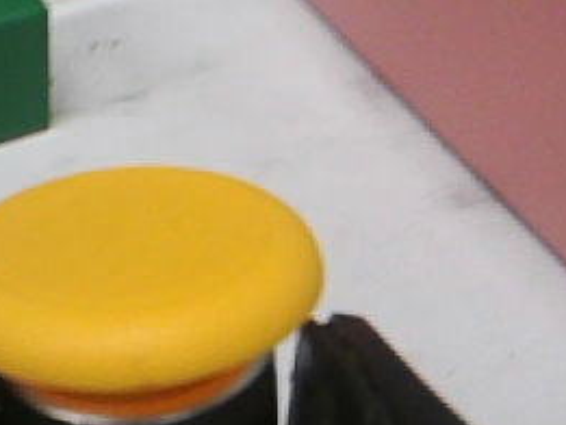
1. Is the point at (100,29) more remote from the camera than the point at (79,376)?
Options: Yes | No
Yes
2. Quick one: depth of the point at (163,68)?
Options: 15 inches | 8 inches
15 inches
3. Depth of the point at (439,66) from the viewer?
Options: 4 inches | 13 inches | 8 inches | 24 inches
13 inches
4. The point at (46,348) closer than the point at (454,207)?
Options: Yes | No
Yes
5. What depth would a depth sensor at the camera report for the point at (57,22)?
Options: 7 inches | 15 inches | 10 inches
15 inches
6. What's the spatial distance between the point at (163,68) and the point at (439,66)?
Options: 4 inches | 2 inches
4 inches
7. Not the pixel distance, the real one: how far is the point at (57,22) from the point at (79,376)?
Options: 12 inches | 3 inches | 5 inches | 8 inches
12 inches
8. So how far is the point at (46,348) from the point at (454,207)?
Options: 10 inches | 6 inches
10 inches
